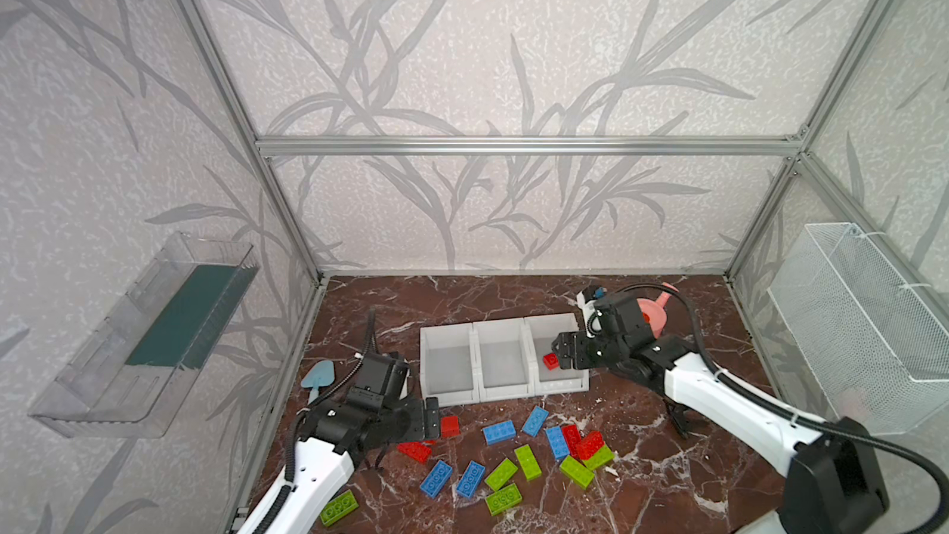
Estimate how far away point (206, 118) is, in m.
0.834
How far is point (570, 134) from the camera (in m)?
0.970
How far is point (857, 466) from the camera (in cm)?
45.2
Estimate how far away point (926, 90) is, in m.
0.711
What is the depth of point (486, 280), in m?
1.216
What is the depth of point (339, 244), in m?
1.199
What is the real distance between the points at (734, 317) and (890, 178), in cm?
45.1
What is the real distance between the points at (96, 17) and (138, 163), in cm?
19.5
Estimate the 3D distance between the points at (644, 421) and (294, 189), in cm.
97.8
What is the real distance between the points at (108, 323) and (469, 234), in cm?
76.0
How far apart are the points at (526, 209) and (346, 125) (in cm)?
45.2
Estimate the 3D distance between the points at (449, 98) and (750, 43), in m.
0.589
